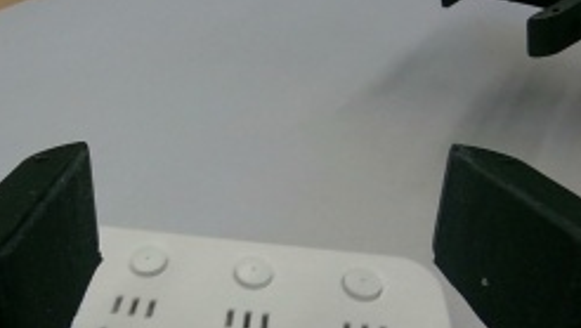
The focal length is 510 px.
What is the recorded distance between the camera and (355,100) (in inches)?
14.57

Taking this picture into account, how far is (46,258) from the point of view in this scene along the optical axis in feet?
0.26

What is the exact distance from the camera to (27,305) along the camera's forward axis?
0.07 m

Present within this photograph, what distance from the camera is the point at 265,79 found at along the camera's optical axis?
385mm

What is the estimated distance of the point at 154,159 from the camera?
30.0 centimetres

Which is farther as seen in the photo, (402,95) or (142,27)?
(142,27)

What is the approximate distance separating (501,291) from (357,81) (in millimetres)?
308

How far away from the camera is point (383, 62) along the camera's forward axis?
1.374 feet

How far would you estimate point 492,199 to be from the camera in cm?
9.7

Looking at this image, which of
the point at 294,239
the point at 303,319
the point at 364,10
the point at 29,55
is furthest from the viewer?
the point at 364,10

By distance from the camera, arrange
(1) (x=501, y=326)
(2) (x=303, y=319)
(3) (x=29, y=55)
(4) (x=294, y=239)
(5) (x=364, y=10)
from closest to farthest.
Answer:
1. (1) (x=501, y=326)
2. (2) (x=303, y=319)
3. (4) (x=294, y=239)
4. (3) (x=29, y=55)
5. (5) (x=364, y=10)

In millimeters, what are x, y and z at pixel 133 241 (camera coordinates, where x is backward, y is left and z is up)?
(-207, 66, -33)

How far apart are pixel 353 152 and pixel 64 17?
0.31 metres

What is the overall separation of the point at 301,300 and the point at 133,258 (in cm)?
6.9

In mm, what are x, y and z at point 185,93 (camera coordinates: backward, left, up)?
(-363, 75, 50)

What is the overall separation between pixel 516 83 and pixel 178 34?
270 mm

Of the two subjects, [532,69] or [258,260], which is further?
[532,69]

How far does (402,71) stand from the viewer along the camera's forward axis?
1.340 feet

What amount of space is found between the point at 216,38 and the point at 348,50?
110 mm

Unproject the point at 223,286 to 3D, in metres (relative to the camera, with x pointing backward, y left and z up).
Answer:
(-0.194, 0.026, -0.047)

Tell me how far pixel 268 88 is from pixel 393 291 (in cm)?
21.1

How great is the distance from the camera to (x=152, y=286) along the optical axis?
7.50 inches

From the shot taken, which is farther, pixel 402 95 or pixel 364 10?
pixel 364 10
